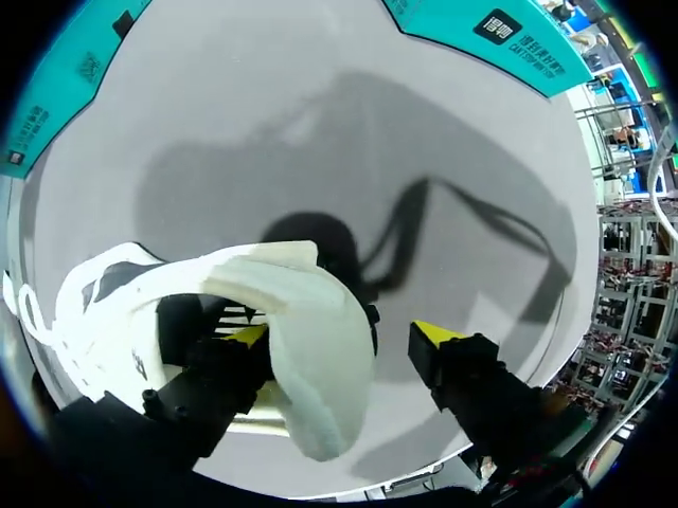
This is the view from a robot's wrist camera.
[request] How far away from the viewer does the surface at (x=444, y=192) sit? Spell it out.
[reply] Seven inches.
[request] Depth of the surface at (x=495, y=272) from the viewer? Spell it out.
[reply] Eight inches.
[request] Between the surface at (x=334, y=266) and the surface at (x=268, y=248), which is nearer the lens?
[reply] The surface at (x=268, y=248).
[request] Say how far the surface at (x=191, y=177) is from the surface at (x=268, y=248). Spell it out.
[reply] Three inches.
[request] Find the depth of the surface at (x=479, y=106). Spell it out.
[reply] Seven inches.
